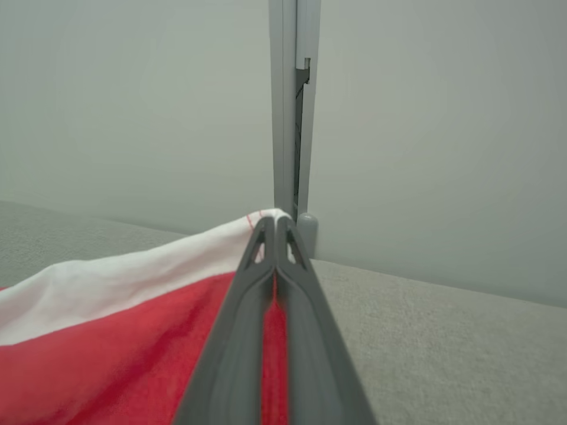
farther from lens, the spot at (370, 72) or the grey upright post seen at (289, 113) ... grey upright post seen at (289, 113)
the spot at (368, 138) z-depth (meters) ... 0.44
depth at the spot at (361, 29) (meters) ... 0.37
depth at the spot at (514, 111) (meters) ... 0.37
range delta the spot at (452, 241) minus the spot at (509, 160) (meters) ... 0.08
